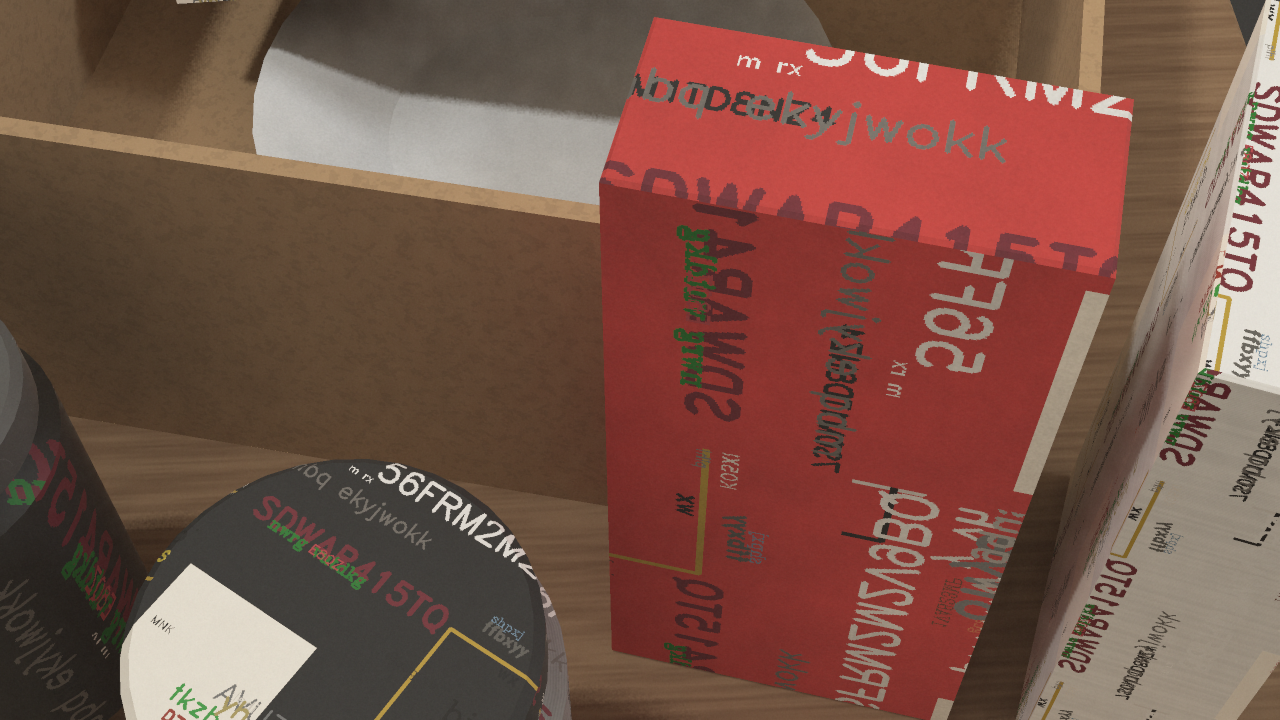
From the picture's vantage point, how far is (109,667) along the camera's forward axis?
40.3cm

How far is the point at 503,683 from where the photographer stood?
292 millimetres

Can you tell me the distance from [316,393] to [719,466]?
5.33 inches

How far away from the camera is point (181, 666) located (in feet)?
0.962

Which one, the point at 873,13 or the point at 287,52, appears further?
the point at 873,13

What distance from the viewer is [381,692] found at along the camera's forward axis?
291mm

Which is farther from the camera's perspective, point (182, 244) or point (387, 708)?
point (182, 244)

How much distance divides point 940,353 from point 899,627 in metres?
0.107

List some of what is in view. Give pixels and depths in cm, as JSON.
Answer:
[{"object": "box", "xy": [838, 351], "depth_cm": 30.5}]

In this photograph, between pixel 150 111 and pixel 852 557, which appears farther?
pixel 150 111

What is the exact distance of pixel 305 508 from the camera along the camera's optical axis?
31.1 cm

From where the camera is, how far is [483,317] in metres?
0.395

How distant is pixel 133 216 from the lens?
38.8cm

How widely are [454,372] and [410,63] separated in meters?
0.158

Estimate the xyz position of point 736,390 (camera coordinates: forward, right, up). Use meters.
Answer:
(0.323, 0.018, -0.006)

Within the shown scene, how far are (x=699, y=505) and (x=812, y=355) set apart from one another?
0.065 m

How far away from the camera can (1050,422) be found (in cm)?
30.7

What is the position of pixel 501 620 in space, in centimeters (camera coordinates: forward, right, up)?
(29.8, -2.4, -4.6)
